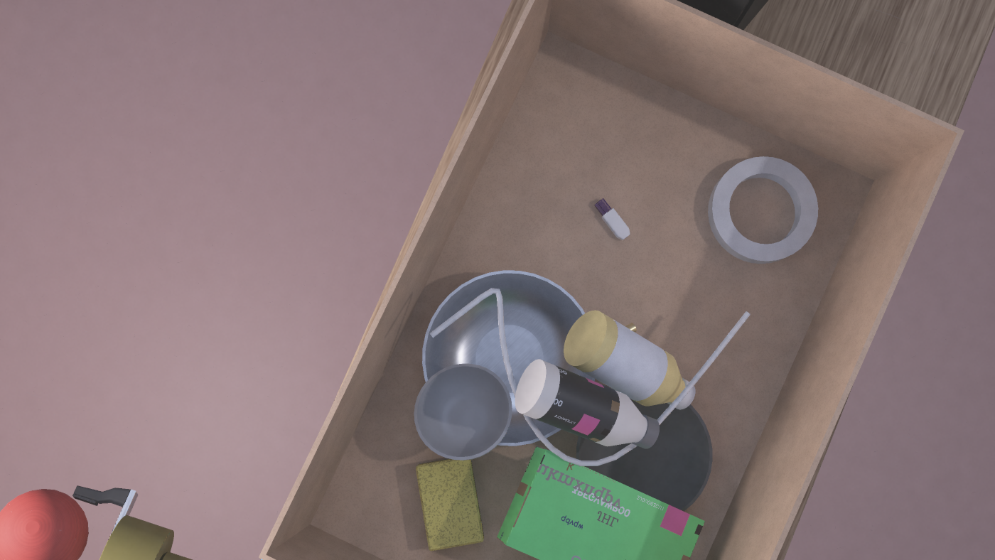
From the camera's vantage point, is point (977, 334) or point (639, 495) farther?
point (977, 334)

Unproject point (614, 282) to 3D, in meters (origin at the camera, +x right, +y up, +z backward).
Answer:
(0.126, -0.003, -1.173)

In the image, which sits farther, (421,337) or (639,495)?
(421,337)

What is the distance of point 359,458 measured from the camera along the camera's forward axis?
3.789ft

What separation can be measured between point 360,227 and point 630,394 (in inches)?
41.28

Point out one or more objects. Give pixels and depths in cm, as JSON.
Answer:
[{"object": "box", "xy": [592, 517], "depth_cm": 105.1}, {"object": "bowl", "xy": [463, 411], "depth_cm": 110.5}]

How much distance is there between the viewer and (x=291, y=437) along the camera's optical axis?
197.6 centimetres

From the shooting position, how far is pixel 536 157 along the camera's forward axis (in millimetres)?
1187

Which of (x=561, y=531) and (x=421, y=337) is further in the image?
(x=421, y=337)

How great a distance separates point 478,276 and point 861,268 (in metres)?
0.39

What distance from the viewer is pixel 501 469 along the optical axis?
1.15 m

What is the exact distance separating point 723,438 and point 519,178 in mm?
354

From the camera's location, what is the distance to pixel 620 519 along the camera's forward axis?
3.466 ft

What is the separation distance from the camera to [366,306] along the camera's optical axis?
2000 mm

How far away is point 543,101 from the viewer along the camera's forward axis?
1194mm

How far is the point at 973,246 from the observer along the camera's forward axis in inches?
79.02

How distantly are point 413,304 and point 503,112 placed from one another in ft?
0.73

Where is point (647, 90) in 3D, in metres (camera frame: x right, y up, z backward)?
(0.164, 0.207, -1.195)
